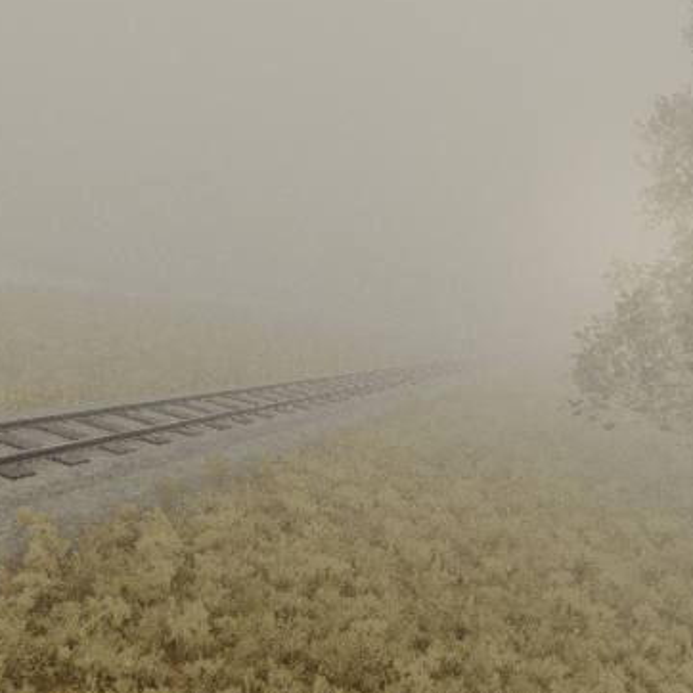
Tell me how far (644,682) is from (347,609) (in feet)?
13.7

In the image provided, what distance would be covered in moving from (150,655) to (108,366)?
16555mm

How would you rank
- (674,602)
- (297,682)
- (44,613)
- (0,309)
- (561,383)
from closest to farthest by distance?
(297,682), (44,613), (674,602), (0,309), (561,383)

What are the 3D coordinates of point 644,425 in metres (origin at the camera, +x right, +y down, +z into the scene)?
(15.57, 4.15, 30.21)

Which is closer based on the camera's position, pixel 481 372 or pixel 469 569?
pixel 469 569

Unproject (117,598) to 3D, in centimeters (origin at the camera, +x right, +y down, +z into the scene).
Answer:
(-262, 294, 703)

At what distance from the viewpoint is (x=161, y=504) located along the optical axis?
1046cm

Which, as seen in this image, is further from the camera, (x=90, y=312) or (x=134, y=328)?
(x=90, y=312)

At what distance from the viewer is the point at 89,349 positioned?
2493cm

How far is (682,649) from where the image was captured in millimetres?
8705

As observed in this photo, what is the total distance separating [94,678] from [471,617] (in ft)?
15.3

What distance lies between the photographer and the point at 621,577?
984cm

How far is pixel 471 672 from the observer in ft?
23.1

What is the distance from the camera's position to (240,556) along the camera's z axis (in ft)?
29.7

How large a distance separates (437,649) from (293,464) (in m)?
7.47

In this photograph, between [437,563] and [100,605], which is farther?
[437,563]

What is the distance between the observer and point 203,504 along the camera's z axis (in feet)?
36.8

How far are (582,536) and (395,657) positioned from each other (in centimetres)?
696

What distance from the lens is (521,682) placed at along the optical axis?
657 centimetres

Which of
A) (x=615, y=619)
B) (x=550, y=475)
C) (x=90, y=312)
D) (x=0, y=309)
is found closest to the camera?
(x=615, y=619)

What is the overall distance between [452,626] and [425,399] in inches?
678

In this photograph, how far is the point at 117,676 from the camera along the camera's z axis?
585 centimetres
